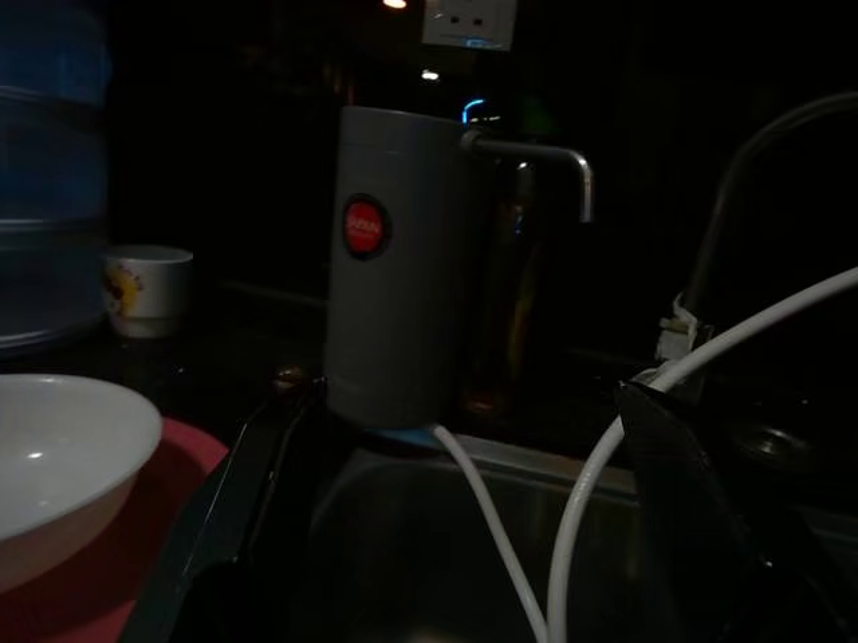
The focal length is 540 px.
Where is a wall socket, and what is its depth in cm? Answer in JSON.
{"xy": [457, 23], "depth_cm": 48.0}
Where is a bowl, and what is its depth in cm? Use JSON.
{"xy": [78, 436], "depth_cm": 30.8}
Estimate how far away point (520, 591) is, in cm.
41.5
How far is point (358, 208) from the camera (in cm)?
39.3
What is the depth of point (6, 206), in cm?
45.1
